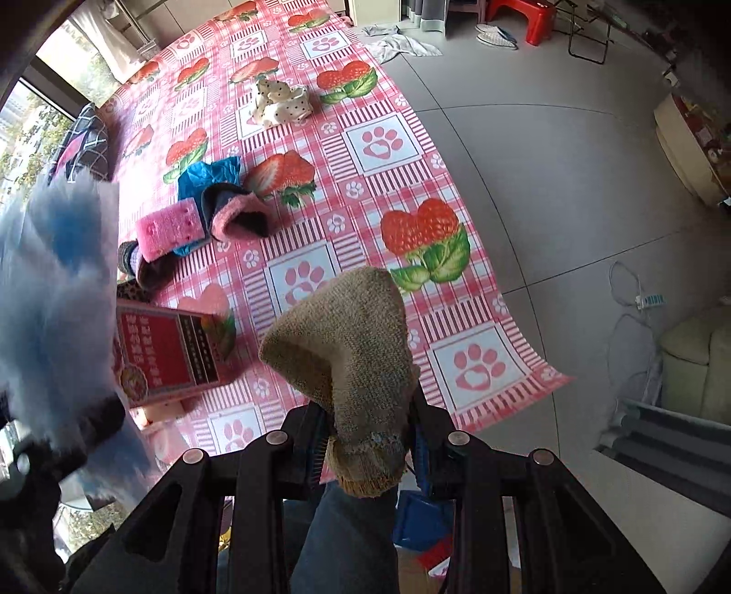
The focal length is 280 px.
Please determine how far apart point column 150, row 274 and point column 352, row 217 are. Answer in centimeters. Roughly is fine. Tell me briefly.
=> The Euclidean distance from point column 150, row 274 to point column 352, row 217 measures 23 cm.
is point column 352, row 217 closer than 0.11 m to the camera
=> no
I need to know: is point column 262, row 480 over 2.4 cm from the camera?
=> yes
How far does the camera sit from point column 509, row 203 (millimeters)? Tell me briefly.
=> From where the picture was taken, point column 509, row 203 is about 824 mm away.
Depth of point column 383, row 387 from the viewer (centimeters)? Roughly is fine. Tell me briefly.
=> In camera coordinates, point column 383, row 387 has a depth of 9 cm.
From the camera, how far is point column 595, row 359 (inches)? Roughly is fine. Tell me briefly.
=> The distance between the lens and point column 595, row 359 is 30 in.
